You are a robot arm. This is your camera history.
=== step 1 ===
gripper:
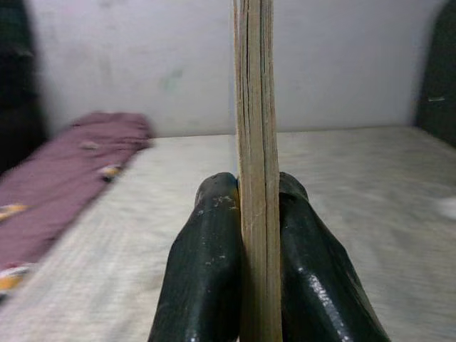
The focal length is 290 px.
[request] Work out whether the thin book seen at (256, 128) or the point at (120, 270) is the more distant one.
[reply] The point at (120, 270).
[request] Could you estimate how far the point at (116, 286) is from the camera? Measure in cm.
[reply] 59.9 cm.
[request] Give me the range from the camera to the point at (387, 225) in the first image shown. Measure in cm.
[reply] 71.4 cm.
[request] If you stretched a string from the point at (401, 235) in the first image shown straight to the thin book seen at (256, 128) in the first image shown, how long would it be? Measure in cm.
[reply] 74.3 cm.
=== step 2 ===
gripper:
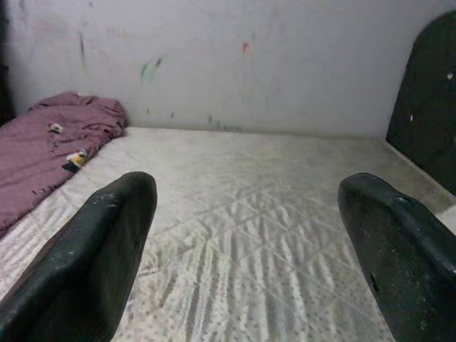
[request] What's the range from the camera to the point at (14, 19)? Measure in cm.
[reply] 124.1 cm.
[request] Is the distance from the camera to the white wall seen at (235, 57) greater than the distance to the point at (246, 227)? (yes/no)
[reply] Yes.
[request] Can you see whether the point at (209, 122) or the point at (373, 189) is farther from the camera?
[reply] The point at (209, 122).
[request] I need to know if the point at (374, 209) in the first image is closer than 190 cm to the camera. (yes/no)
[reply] Yes.
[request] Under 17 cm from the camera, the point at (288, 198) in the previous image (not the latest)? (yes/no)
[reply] Yes.
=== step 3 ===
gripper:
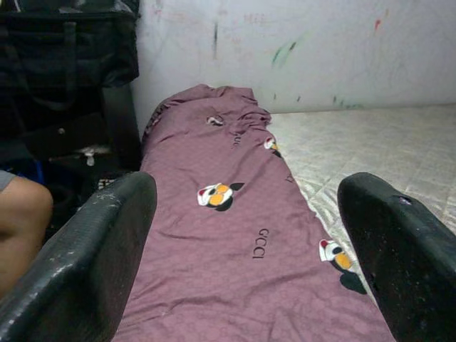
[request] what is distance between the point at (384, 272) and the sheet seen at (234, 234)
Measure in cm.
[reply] 56.8 cm.
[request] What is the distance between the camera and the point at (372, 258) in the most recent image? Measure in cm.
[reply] 8.0 cm.
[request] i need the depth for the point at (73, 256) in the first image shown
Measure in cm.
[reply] 69.1 cm.
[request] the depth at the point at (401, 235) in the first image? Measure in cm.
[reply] 67.4 cm.
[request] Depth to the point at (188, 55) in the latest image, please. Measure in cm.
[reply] 125.5 cm.
